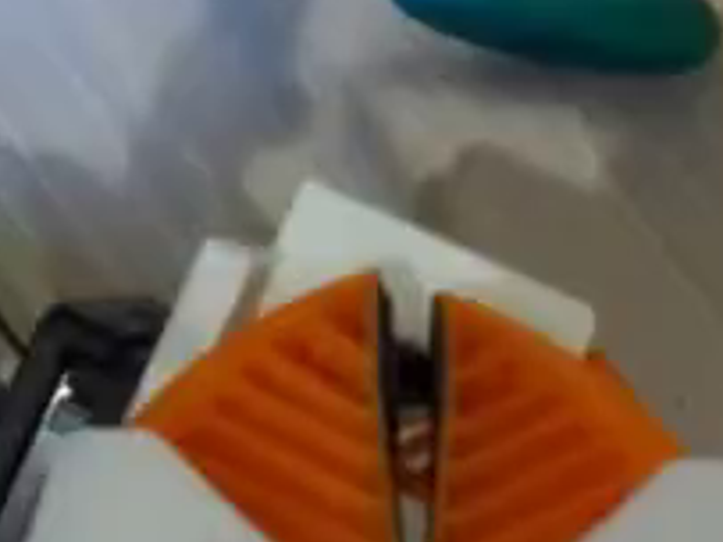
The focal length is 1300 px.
**Question:** Point [122, 347] nearer to the lens than point [664, 351]?
(a) Yes (b) No
**Answer:** (a)

**Question:** Quick sanity check: point [657, 344] more than 20cm out from the camera?
(a) No (b) Yes
**Answer:** (b)

**Question:** Depth of point [154, 262] from the viewer?
(a) 66cm (b) 40cm
**Answer:** (b)

**Question:** What's the z-distance of point [204, 101] from the camera?
(a) 25cm (b) 39cm
**Answer:** (b)

